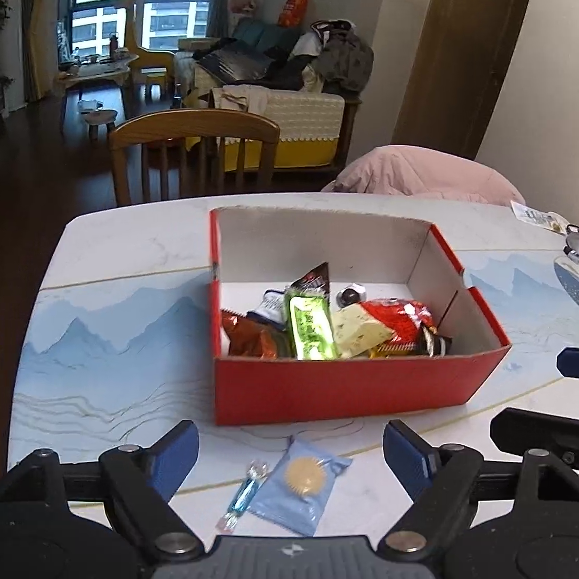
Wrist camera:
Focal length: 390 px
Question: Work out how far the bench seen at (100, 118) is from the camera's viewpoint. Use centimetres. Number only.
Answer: 251.1

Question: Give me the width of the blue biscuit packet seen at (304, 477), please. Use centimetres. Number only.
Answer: 5.4

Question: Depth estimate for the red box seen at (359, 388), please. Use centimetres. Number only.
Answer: 33.6

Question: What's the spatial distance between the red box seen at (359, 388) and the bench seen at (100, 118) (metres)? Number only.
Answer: 3.217

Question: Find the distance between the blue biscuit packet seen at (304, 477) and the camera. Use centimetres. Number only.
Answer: 32.2

